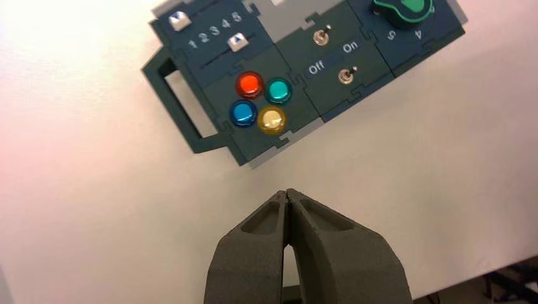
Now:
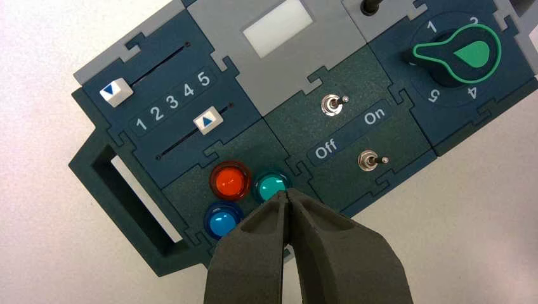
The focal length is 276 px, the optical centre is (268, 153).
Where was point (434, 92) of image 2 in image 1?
[392, 33]
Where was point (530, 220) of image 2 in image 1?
[482, 158]
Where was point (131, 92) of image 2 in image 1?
[189, 21]
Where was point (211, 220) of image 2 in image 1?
[235, 112]
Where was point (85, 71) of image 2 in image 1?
[159, 8]
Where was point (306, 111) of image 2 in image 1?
[303, 41]
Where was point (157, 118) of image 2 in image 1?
[204, 41]
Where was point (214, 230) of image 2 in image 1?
[236, 118]
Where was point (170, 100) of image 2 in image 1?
[213, 29]
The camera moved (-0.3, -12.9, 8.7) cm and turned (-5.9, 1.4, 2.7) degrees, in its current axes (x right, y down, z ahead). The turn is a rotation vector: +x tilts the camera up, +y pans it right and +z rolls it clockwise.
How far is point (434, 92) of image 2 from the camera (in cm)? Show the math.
Same point in image 1: (392, 33)
Lens distortion: small
Corrected for the turn = (392, 33) rotated by (5.9, -1.4, -2.7) degrees = (384, -7)
Parallax in y = -7 - 92 = -99 px
Pixels from centre = -7 - 153 = -160 px
Depth = (focal length * move down - pixels from centre * move ahead) / parallax = (276 * (-12.9) - (-160) * 8.7) / (-99) = (-3560.4 - (-1392)) / (-99) = -2168.4 / (-99) = 21.9 cm
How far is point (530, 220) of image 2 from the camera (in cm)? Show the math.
Same point in image 1: (482, 158)
Lens distortion: small
Corrected for the turn = (482, 158) rotated by (5.9, -1.4, -2.7) degrees = (472, 120)
Parallax in y = 120 - 220 = -100 px
Pixels from centre = 120 - 153 = -33 px
Depth = (focal length * move down - pixels from centre * move ahead) / parallax = (276 * (-12.9) - (-33) * 8.7) / (-100) = (-3560.4 - (-287.1)) / (-100) = -3273.3 / (-100) = 32.7 cm
